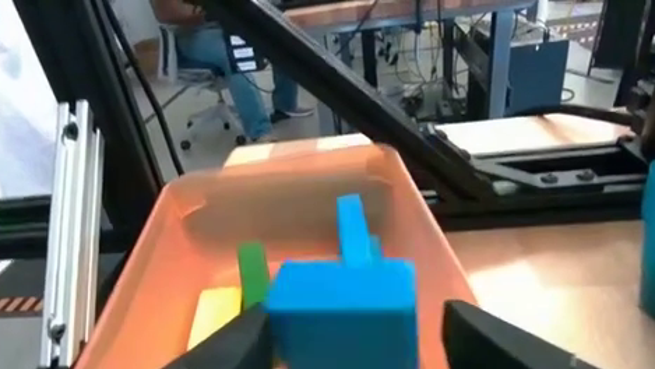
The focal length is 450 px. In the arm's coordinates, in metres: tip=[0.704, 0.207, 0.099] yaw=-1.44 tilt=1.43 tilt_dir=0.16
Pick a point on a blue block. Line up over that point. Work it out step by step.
Blue block: at (347, 348)
Spot straight below the gripper: (356, 326)
Offset right in the picture: about -0.002 m
Offset up in the picture: about -0.011 m
Picture right, in the arm's axes = (cos(yaw), sin(yaw)) = (cos(-1.44), sin(-1.44)) = (0.130, -0.991)
Picture up, in the arm's axes = (-sin(yaw), cos(yaw)) = (0.991, 0.130)
Move = offset right * picture right + offset up * picture up = -0.002 * (0.130, -0.991) + (-0.011) * (0.991, 0.130) = (-0.011, 0.001) m
New position = tip + move = (0.704, 0.207) + (-0.011, 0.001) = (0.693, 0.208) m
Distance to move = sqrt((-0.011)^2 + 0.001^2) = 0.011 m
Lined up already (within 0.02 m)? 0.011 < 0.02, so yes
